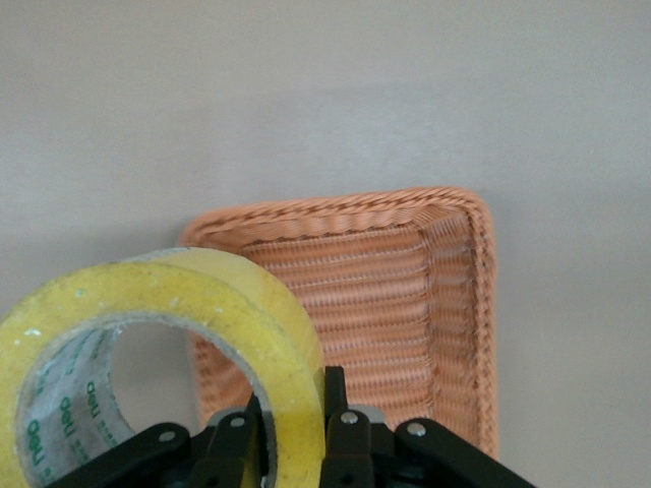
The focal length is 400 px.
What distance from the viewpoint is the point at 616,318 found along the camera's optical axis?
15.49 inches

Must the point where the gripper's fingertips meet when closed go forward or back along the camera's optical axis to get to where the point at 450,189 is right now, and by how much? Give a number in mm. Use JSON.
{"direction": "forward", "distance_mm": 135}

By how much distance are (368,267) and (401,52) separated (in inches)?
7.62

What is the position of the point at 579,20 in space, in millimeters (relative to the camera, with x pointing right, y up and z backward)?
(227, 203, -352)

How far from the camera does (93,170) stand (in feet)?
1.11

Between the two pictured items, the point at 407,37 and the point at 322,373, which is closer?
the point at 322,373

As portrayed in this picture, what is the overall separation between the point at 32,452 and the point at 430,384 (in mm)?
333

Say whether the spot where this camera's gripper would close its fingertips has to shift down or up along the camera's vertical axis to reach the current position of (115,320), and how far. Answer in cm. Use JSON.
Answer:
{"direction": "up", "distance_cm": 3.8}

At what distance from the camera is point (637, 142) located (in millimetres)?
371

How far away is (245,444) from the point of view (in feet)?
0.34

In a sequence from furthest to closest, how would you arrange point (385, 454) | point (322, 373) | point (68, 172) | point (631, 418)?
point (631, 418)
point (68, 172)
point (322, 373)
point (385, 454)

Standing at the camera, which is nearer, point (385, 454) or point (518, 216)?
point (385, 454)

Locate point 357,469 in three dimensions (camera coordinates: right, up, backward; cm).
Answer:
(0.7, -5.0, -8.8)

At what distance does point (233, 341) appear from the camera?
11.2 centimetres

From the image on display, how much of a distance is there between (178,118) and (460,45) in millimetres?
256

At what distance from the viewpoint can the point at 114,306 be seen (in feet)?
0.36

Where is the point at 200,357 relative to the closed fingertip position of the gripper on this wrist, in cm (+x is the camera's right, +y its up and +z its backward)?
(-8.8, -2.8, -14.3)

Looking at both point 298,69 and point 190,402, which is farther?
point 190,402

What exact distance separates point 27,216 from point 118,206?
7.8 cm

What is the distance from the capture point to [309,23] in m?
0.34

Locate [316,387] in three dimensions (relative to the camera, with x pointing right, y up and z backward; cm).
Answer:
(-0.3, -4.4, -12.0)

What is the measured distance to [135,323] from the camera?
36.1cm

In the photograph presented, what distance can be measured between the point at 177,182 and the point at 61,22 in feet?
0.51

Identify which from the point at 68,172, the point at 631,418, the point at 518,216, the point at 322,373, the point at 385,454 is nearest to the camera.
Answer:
the point at 385,454

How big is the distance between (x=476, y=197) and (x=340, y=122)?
0.14 meters

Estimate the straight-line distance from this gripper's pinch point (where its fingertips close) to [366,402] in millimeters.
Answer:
241

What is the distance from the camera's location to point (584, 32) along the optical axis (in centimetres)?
35.3
